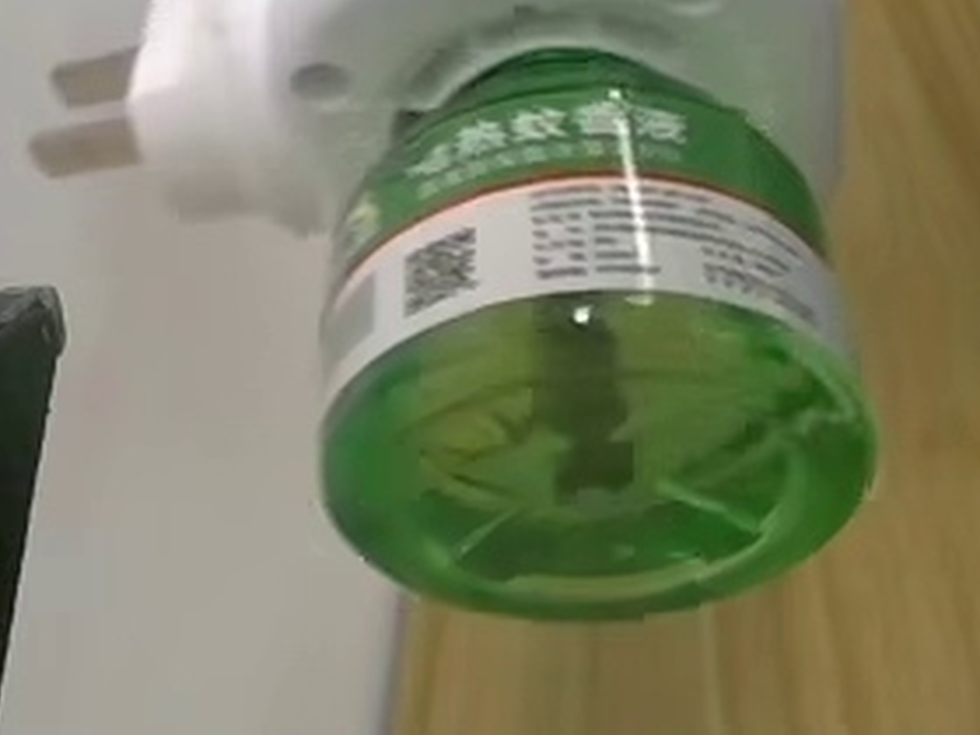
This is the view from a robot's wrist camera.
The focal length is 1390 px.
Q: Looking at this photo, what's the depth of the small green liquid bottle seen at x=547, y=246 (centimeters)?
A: 9.6 cm
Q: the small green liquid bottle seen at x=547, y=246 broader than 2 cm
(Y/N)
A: Y
